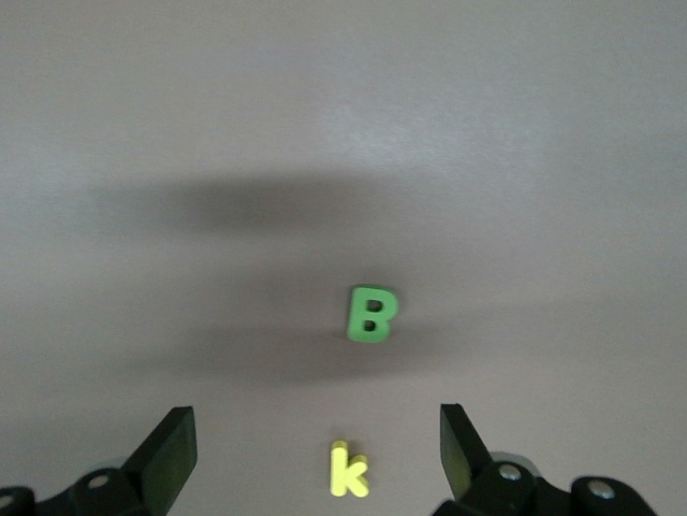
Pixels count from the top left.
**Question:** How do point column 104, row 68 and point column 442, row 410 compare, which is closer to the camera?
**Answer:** Point column 442, row 410.

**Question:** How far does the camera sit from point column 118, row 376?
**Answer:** 24.3 cm.

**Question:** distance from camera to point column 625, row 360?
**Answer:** 24.1 cm.

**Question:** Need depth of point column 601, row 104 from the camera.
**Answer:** 21.3 cm.

